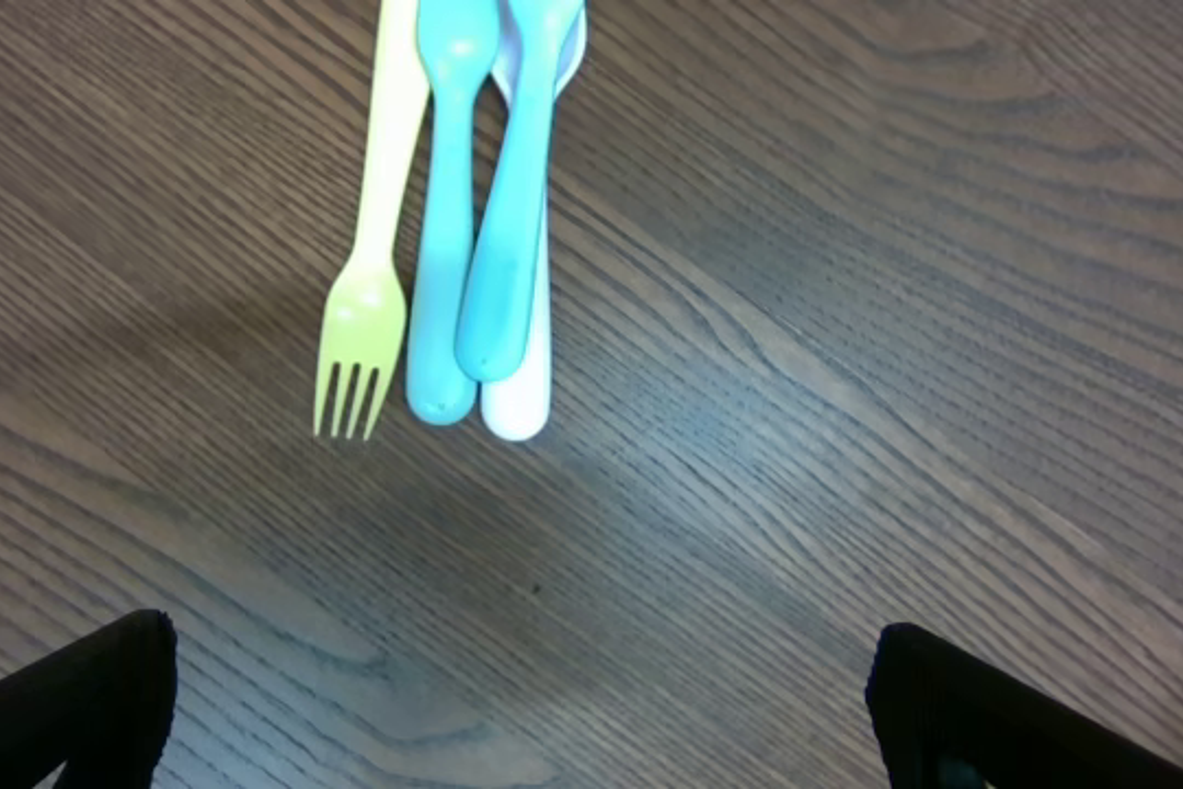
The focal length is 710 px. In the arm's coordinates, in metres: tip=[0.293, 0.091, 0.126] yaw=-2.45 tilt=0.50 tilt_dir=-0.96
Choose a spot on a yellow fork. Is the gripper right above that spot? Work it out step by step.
Yellow fork: at (362, 321)
Where the gripper would land: (506, 519)
Error right in the picture ~ -0.046 m
Error up in the picture ~ 0.062 m
Picture right, in the arm's axes = (cos(yaw), sin(yaw)) = (cos(-2.45), sin(-2.45)) = (-0.770, -0.638)
Picture up, in the arm's axes = (-sin(yaw), cos(yaw)) = (0.638, -0.770)
Move = error right * picture right + error up * picture up = -0.046 * (-0.770, -0.638) + 0.062 * (0.638, -0.770) = (0.075, -0.018) m
New position = tip + move = (0.293, 0.091) + (0.075, -0.018) = (0.368, 0.073) m
Length of the move = sqrt(0.075**2 + (-0.018)**2) = 0.077 m
Lined up (within 0.02 m)? 0.077 >= 0.02, so no
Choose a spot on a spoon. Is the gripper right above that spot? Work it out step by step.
Spoon: at (518, 395)
Where the gripper would land: (506, 519)
Error right in the picture ~ 0.003 m
Error up in the picture ~ 0.040 m
Picture right, in the arm's axes = (cos(yaw), sin(yaw)) = (cos(-2.45), sin(-2.45)) = (-0.770, -0.638)
Picture up, in the arm's axes = (-sin(yaw), cos(yaw)) = (0.638, -0.770)
Move = error right * picture right + error up * picture up = 0.003 * (-0.770, -0.638) + 0.040 * (0.638, -0.770) = (0.023, -0.033) m
New position = tip + move = (0.293, 0.091) + (0.023, -0.033) = (0.316, 0.058) m
Length of the move = sqrt(0.023**2 + (-0.033)**2) = 0.040 m
Lined up (within 0.02 m)? 0.040 >= 0.02, so no
